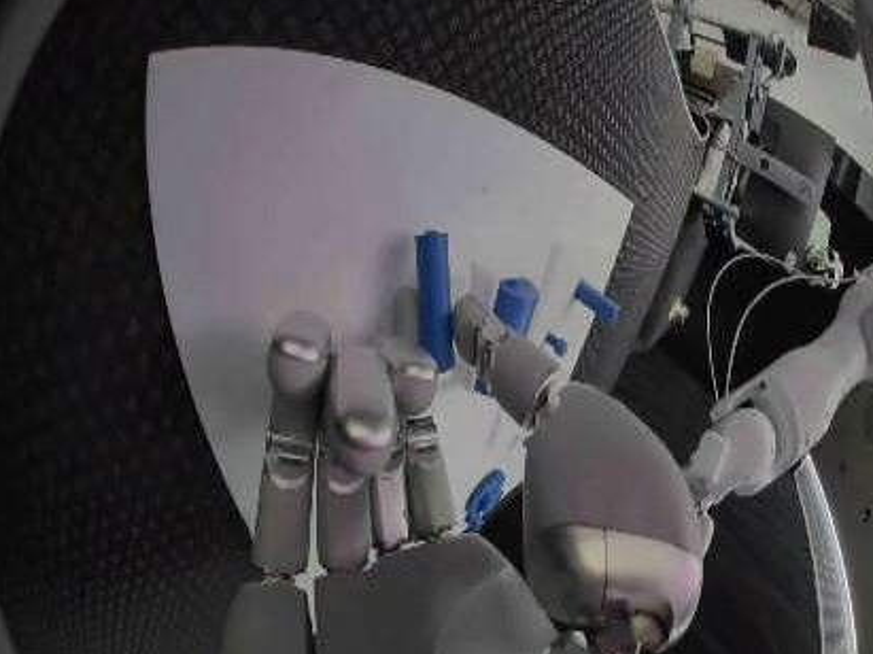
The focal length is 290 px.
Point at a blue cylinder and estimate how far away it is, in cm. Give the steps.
Pixel: (517, 300)
Edges: (496, 297), (535, 310)
Size in the image = sqrt((535 - 496)^2 + (310 - 297)^2) = 41 px
Real size: about 2.3 cm
Depth = focal length * real size / size in the image = 290 * 2.3 / 41 = 16.3 cm
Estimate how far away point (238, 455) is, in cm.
10.9
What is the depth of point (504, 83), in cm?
11.3
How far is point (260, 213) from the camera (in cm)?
7.7
